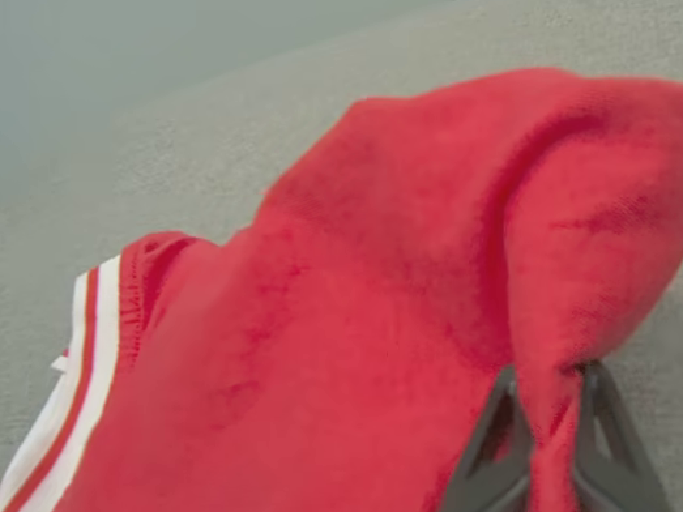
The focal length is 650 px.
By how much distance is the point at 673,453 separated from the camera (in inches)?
4.86

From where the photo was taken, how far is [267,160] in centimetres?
30.9

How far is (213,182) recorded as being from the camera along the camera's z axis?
0.319 metres

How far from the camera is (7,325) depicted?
318 millimetres

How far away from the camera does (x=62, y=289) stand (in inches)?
12.41

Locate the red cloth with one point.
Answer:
[478, 290]

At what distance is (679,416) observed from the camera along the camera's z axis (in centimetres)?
12.8
